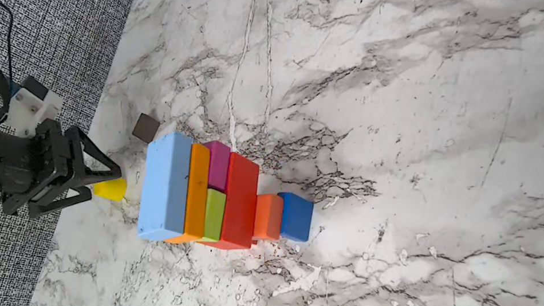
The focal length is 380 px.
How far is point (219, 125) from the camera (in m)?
0.42
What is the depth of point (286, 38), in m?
0.38
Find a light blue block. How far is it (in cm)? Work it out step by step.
Pixel: (171, 149)
Edge pixels: (159, 240), (170, 134)
Size in the image = sqrt((170 - 159)**2 + (240 - 134)**2) = 107 px
True size ~ 6.2 cm
Distance from the camera = focal length * true size / size in the image = 380 * 6.2 / 107 = 22.0 cm
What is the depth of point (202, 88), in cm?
45.6
